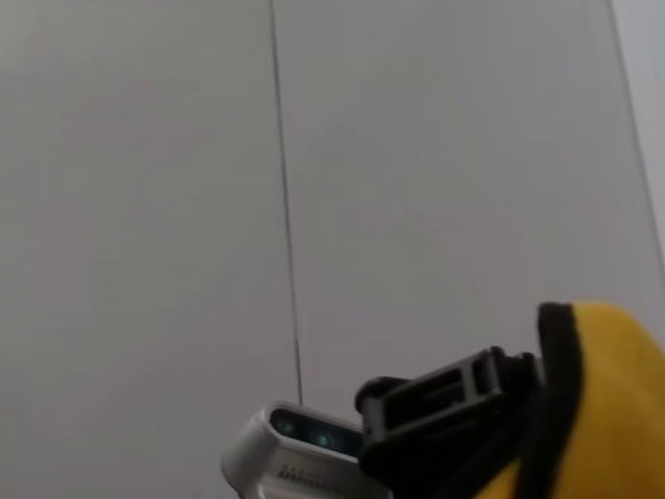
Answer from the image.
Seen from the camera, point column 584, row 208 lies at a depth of ninety-three centimetres.
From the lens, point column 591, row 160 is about ninety-four centimetres away.
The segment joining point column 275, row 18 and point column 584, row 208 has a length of thirty-seven centimetres.
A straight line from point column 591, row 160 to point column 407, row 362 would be thirty-one centimetres long.
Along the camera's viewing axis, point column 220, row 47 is eighty-three centimetres out.
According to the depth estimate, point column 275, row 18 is eighty-six centimetres from the camera.
